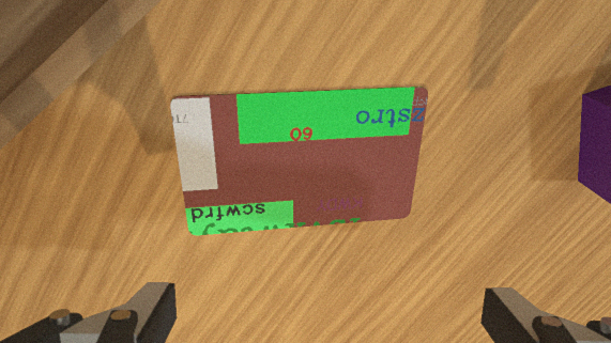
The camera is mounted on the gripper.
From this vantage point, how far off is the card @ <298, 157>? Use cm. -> about 15.5 centimetres
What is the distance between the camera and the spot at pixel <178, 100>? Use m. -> about 0.139 metres
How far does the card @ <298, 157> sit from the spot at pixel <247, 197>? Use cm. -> about 2.4 centimetres
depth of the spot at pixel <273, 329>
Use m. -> about 0.195 metres
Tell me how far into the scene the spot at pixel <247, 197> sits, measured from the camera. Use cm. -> about 15.9 centimetres
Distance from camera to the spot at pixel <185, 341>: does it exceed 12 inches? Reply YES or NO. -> NO
